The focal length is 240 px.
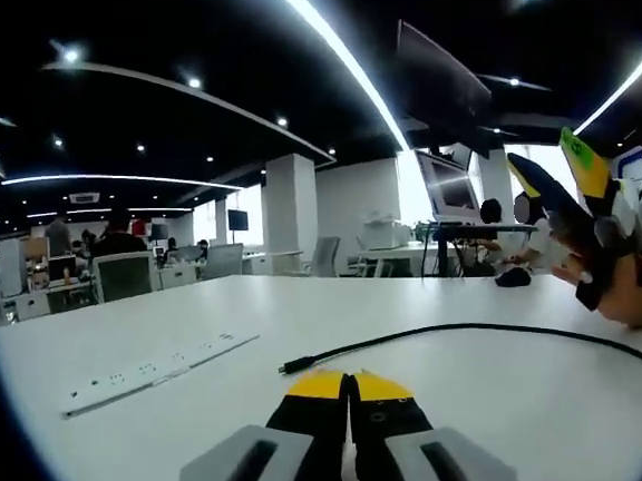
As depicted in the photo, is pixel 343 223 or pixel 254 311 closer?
pixel 254 311

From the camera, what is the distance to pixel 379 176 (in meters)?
4.518

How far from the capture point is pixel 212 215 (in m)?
5.717

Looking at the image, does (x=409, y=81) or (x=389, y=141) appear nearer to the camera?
(x=409, y=81)

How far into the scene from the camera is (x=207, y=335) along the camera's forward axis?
0.958 ft

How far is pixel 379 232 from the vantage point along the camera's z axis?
210.1cm

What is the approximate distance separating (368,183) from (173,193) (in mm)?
4959

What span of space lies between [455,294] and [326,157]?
4489mm

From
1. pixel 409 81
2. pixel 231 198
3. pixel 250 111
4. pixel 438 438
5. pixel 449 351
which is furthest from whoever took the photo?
pixel 231 198

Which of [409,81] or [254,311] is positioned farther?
[409,81]

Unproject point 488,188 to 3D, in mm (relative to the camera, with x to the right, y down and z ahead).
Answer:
(3193, -1077, 3630)

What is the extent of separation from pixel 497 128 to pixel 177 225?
8090 mm

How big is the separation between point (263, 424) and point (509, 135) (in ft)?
17.081

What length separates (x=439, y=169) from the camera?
0.680m

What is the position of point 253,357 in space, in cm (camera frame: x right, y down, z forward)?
(-7.7, 12.7, 22.9)

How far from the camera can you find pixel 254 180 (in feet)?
17.625

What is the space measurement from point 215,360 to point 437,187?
69.9 cm

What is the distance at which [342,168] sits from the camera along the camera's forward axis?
4911mm

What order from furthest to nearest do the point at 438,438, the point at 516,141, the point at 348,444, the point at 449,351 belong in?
the point at 516,141 → the point at 449,351 → the point at 348,444 → the point at 438,438

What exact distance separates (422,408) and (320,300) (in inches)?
14.05

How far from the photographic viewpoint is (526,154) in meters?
3.056

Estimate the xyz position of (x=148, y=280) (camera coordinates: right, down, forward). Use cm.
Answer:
(-109.0, 21.9, 117.1)

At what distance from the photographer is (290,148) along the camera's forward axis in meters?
4.135
